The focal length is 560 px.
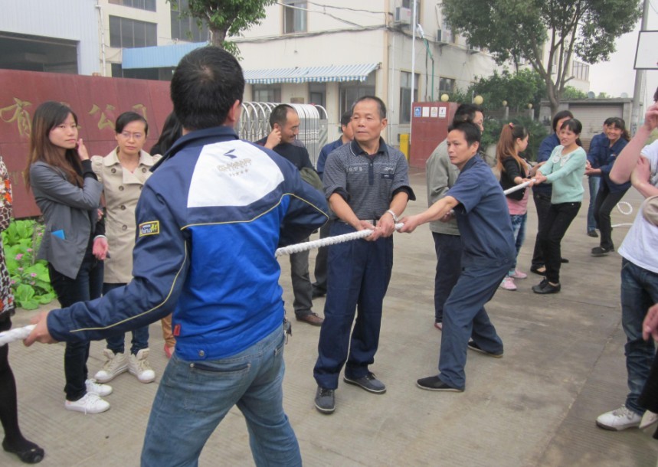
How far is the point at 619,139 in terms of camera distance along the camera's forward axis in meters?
7.24

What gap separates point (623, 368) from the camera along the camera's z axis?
3838 mm

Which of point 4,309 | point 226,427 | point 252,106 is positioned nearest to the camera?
point 4,309

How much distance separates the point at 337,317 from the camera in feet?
10.7

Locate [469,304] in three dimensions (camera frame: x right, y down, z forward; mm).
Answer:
(900, 453, 3557)

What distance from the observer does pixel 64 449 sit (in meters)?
2.83

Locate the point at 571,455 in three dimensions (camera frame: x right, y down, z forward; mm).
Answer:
(1232, 1129, 2824)

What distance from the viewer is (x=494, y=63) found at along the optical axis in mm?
28156

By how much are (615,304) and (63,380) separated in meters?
4.67

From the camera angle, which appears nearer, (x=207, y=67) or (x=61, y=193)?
(x=207, y=67)

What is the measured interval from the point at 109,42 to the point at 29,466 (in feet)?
86.2

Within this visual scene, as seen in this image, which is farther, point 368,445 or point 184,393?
point 368,445

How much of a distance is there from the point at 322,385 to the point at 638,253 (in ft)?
6.11

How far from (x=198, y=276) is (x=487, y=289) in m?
2.35

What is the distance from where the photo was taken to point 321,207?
6.87 ft

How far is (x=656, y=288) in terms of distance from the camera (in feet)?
9.14

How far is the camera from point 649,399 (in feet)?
8.07

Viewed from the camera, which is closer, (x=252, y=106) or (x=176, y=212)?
(x=176, y=212)

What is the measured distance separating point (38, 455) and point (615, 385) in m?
3.38

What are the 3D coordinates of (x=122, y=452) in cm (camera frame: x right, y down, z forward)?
(-104, 110, 280)

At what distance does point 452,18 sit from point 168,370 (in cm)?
2125

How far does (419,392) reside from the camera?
351 centimetres

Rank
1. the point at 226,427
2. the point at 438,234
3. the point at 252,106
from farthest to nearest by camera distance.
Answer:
the point at 252,106 > the point at 438,234 > the point at 226,427
